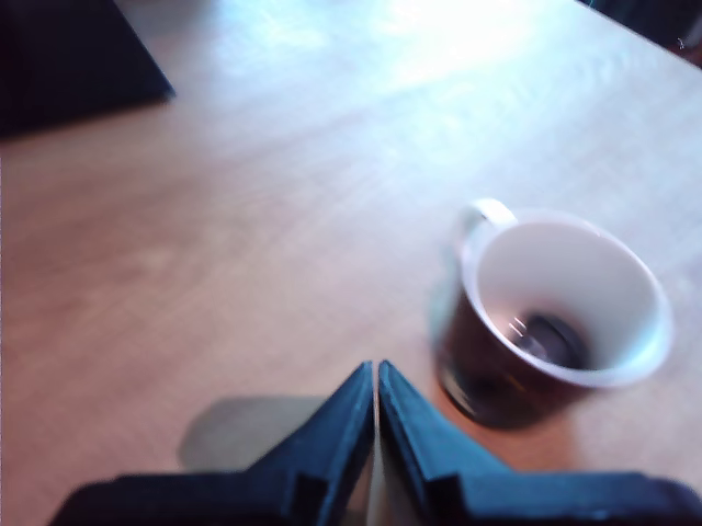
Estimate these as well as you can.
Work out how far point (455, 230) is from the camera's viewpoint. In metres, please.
Point (455, 230) sits about 0.304m away.

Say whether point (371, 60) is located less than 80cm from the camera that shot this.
yes

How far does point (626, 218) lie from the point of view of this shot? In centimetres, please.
Estimated at 32.8cm.

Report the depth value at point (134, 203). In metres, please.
About 0.285m.

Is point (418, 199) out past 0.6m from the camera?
no

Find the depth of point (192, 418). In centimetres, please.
Around 21.8cm.

